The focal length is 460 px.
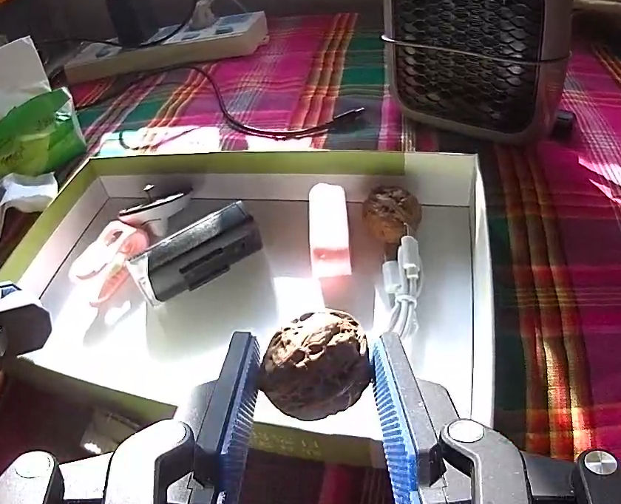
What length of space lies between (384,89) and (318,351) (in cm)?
29.1

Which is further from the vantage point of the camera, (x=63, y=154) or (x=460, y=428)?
(x=63, y=154)

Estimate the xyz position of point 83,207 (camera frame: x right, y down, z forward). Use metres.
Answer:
(-0.148, -0.028, 0.270)

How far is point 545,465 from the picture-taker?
2.87 inches

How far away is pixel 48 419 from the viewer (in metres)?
0.186

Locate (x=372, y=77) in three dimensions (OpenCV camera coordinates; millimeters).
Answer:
(53, -147, 364)

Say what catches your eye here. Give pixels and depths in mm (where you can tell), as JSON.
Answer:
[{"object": "heater", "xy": [473, 32], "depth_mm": 226}, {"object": "pink case", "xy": [330, 235], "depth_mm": 209}, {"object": "white cable", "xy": [403, 283]}, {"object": "open box", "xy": [484, 253], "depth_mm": 179}, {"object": "walnut", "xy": [314, 375], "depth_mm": 109}]

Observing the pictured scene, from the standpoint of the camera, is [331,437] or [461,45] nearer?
[331,437]

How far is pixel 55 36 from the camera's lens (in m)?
0.609

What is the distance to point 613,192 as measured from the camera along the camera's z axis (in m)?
0.231

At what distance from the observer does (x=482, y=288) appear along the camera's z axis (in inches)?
7.07

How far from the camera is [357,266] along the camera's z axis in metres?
0.222

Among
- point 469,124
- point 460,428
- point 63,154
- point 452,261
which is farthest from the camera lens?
point 63,154

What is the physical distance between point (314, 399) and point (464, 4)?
0.728 ft

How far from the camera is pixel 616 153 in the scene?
25.6cm

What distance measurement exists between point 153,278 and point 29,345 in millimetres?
75

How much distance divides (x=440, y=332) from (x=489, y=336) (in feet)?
0.137

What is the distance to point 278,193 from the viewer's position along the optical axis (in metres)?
0.260
